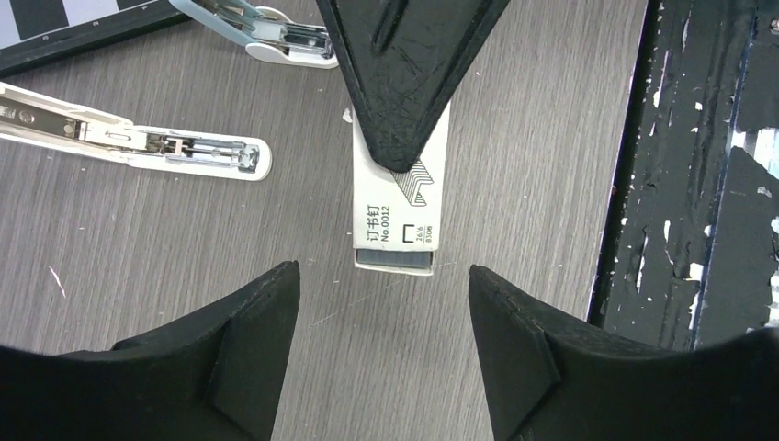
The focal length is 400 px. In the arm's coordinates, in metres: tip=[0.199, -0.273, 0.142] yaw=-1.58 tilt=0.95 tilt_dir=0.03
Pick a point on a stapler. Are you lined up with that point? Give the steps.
Stapler: at (55, 124)
Where the gripper would land if lowered straight down: (382, 270)
Offset right in the image ≈ -0.192 m
Offset up in the image ≈ 0.079 m
Image right, in the arm's axes = (cos(yaw), sin(yaw)) = (cos(-1.58), sin(-1.58)) = (-0.009, -1.000)
Image up, in the arm's axes = (-sin(yaw), cos(yaw)) = (1.000, -0.009)
Move = offset right × image right + offset up × image up = -0.192 × (-0.009, -1.000) + 0.079 × (1.000, -0.009) = (0.081, 0.191) m
New position = tip + move = (0.199, -0.273) + (0.081, 0.191) = (0.280, -0.082) m
Distance to move = √(0.081² + 0.191²) = 0.207 m
Lined up (within 0.02 m)? 0.207 ≥ 0.02, so no
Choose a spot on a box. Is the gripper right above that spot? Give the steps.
Box: at (396, 229)
Where the gripper would land if lowered straight down: (382, 270)
Offset right in the image ≈ 0.006 m
Offset up in the image ≈ 0.014 m
Image right, in the arm's axes = (cos(yaw), sin(yaw)) = (cos(-1.58), sin(-1.58)) = (-0.009, -1.000)
Image up, in the arm's axes = (-sin(yaw), cos(yaw)) = (1.000, -0.009)
Move = offset right × image right + offset up × image up = 0.006 × (-0.009, -1.000) + 0.014 × (1.000, -0.009) = (0.014, -0.006) m
New position = tip + move = (0.199, -0.273) + (0.014, -0.006) = (0.213, -0.279) m
Distance to move = √(0.014² + (-0.006)²) = 0.015 m
Lined up (within 0.02 m)? 0.015 < 0.02, so yes
